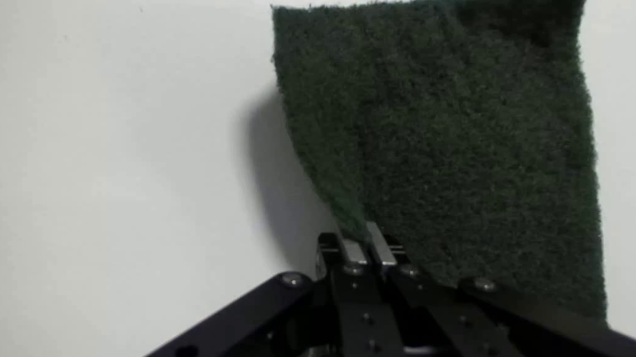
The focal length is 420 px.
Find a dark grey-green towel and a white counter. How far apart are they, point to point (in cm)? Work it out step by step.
Dark grey-green towel: at (463, 124), depth ≈ 16.2 cm
White counter: at (54, 205), depth ≈ 17.4 cm
Difference across the image ≈ 16.5 cm
Depth difference = 17.4 - 16.2 = 1.2 cm
Total distance = √(difference across the image² + depth difference²) = √(16.5² + 1.2²) = 16.5 cm
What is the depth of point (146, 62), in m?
0.165
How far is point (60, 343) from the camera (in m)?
0.184
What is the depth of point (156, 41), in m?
0.164
